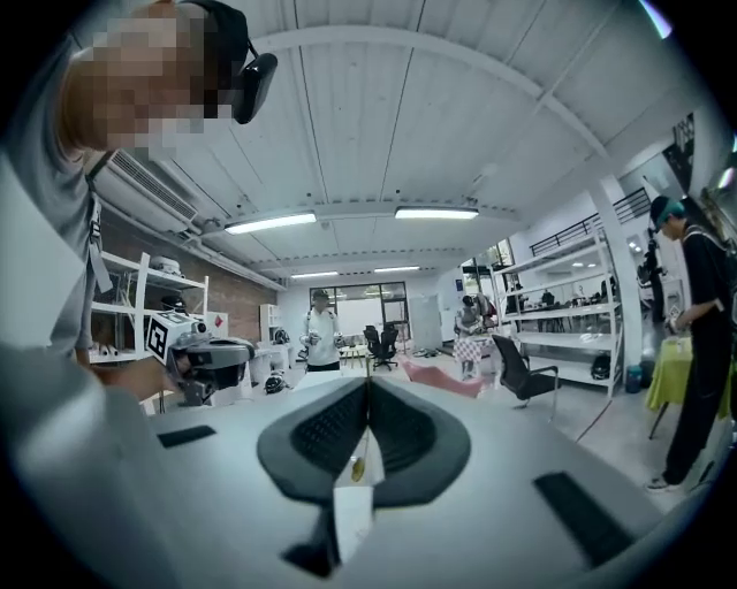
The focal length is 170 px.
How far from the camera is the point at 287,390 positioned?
9.126 feet

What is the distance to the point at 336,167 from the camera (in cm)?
158.7

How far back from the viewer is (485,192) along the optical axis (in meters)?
2.011

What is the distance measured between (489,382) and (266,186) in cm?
414.5

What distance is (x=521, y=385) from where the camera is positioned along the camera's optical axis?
109.7 cm

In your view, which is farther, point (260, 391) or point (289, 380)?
point (289, 380)

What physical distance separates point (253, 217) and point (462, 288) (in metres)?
5.576

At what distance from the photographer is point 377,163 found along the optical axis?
5.210 ft

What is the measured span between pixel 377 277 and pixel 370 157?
3662mm

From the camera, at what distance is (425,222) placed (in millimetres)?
2791

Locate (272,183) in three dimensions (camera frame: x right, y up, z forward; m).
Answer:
(-1.111, 1.182, 1.629)

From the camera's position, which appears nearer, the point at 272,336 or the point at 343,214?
the point at 343,214

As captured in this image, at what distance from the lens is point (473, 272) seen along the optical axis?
18.510 ft

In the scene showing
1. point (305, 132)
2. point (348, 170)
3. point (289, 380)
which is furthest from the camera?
point (289, 380)

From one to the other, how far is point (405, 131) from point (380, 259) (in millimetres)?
2885

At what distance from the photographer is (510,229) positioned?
2935 mm

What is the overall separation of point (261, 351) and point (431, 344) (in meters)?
4.382

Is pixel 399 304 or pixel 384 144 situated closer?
pixel 384 144

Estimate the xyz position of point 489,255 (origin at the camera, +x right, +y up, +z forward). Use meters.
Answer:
(4.772, 1.293, 6.110)

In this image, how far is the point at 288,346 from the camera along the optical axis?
14.607 ft

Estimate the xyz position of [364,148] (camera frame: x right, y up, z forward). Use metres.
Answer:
(-0.061, 1.327, 1.392)

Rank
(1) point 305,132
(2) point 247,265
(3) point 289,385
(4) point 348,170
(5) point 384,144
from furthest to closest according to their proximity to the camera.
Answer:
1. (2) point 247,265
2. (3) point 289,385
3. (4) point 348,170
4. (5) point 384,144
5. (1) point 305,132

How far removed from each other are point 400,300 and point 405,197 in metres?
3.180
